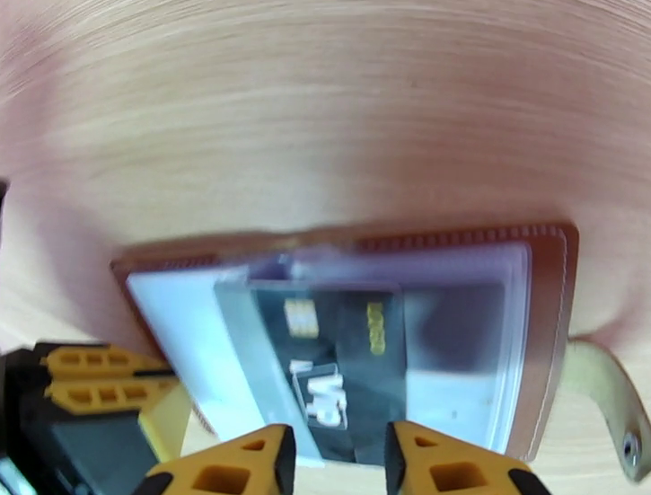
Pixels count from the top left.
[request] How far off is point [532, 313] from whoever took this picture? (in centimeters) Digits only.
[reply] 9.2
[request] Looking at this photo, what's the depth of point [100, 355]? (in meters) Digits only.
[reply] 0.138
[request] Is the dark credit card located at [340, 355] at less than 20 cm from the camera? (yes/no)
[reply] yes
